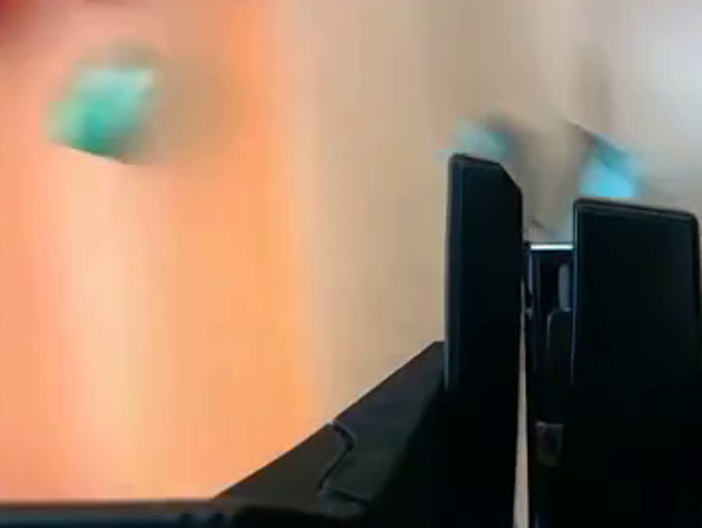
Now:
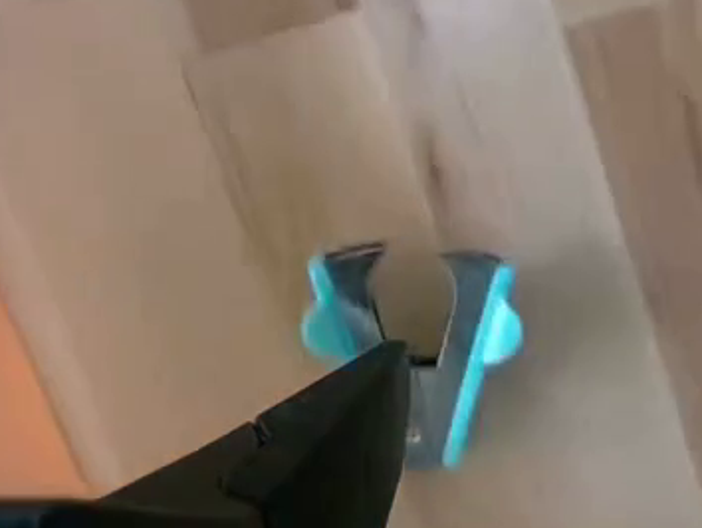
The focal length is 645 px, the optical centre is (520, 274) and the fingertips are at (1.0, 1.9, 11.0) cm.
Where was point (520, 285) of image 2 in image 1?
[645, 189]
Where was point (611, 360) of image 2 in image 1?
out of view
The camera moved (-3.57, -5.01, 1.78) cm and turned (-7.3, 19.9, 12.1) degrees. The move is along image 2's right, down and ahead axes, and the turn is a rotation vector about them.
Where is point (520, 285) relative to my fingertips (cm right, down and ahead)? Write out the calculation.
In image 1: (645, 189)
Lens distortion: small
Corrected for the turn = (645, 189) rotated by (7.3, -19.9, -12.1) degrees = (390, 102)
Parallax in y = 102 - 285 = -183 px
Pixels from centre = 102 - 274 = -172 px
Depth = (focal length × move down - pixels from centre × move ahead) / parallax = (645 × (-5.01) - (-172) × 1.78) / (-183) = (-3231.45 - (-306.16)) / (-183) = -2925.29 / (-183) = 16.0 cm
Right of the camera = (x - centre x) × depth / focal length = (520 - 520) × 16.0 / 645 = 0.0 cm
Down from the camera = (y - centre y) × depth / focal length = (285 - 274) × 16.0 / 645 = 0.3 cm
Offset = (right, down, depth) - fingertips = (0.0, 0.3, 16.0) - (1.0, 1.9, 11.0) = (-1.0, -1.6, 5.0) cm
Between the fingers? no
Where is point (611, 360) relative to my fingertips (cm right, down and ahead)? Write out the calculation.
In image 1: out of view, so can't triangulate
Depth by eye ≈ 16.7 cm
Right of the camera = (x - centre x) × depth / focal length = (611 - 520) × 16.7 / 645 = 2.4 cm
Down from the camera = (y - centre y) × depth / focal length = (360 - 274) × 16.7 / 645 = 2.2 cm
Offset = (right, down, depth) - fingertips = (2.4, 2.2, 16.7) - (1.0, 1.9, 11.0) = (1.4, 0.3, 5.7) cm
Between the fingers? no
